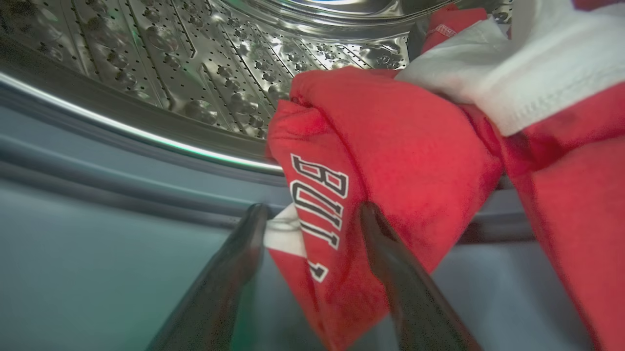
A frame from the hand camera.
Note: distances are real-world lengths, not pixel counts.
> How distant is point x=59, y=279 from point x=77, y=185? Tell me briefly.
The Euclidean distance from point x=77, y=185 to point x=59, y=279 measures 1.4 inches.
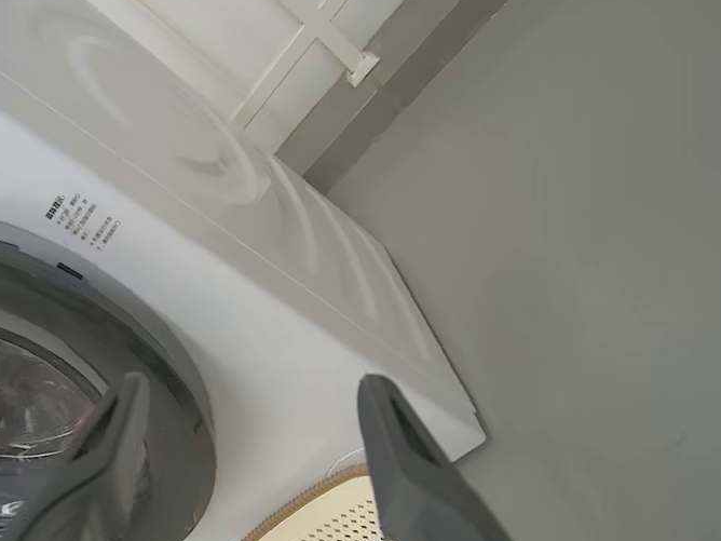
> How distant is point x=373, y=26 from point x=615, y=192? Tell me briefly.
The Euclidean distance from point x=615, y=192 to point x=373, y=26 measures 34.6 inches.
